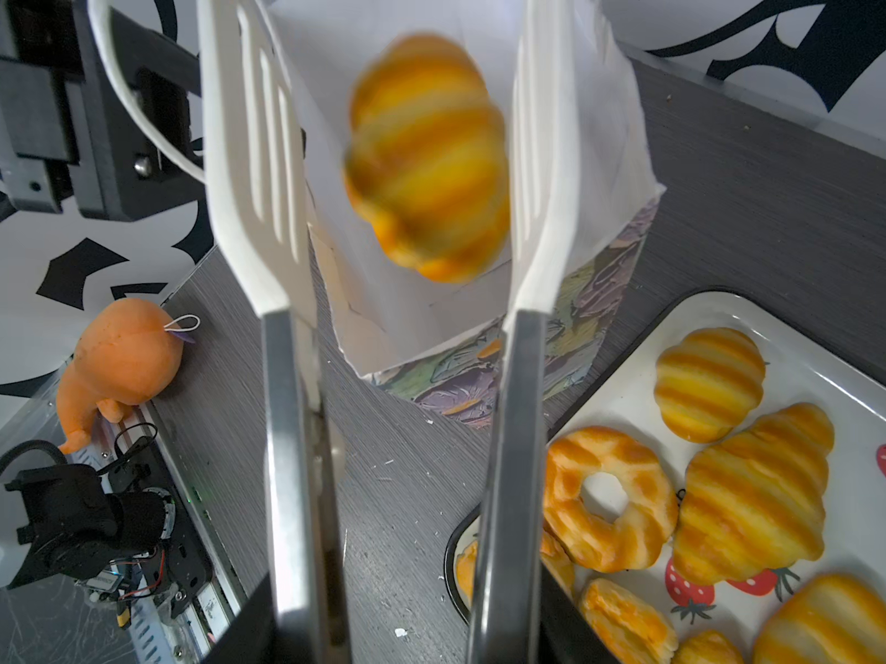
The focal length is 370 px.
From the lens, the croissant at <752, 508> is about 10.0 in away.
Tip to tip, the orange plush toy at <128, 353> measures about 7.6 in.
